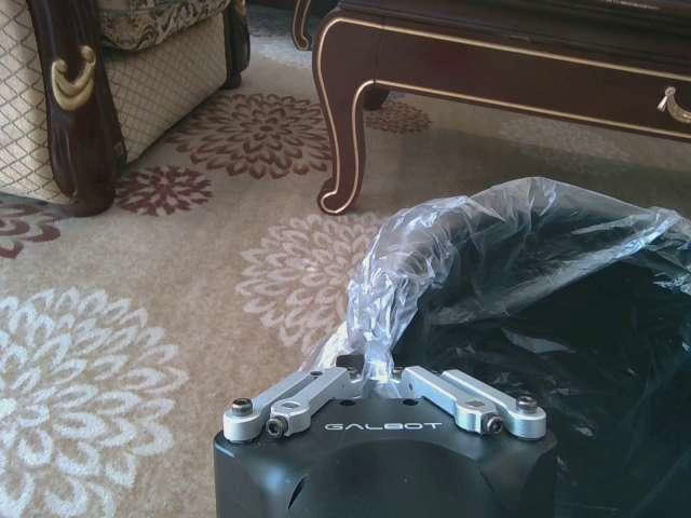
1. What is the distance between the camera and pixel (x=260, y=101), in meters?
Close to 1.450 m.
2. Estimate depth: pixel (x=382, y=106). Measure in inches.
Estimated at 61.3 in.
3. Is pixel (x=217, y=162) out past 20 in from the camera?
Yes.
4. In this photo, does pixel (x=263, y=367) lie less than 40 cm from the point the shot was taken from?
No.
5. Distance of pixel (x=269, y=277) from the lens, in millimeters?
It's roughly 816 mm from the lens.
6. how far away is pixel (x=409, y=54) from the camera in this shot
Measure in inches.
Roughly 29.5 in.
